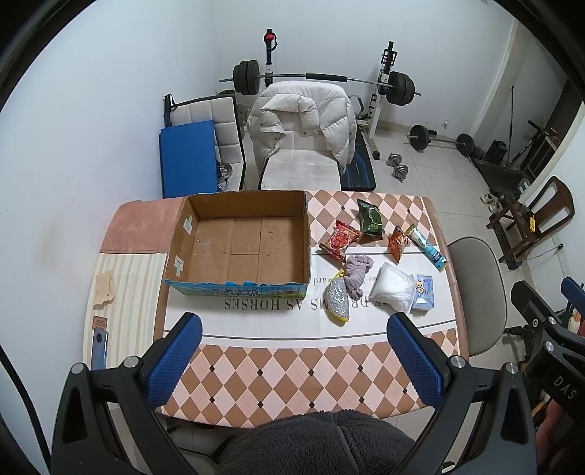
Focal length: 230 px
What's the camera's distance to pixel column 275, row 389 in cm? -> 43.2 centimeters
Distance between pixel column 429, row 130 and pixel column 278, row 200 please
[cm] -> 258.2 centimeters
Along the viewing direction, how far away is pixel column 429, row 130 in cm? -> 206.5 centimeters
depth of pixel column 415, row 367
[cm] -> 8.1 centimeters
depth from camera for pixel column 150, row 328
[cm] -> 47.8 centimeters
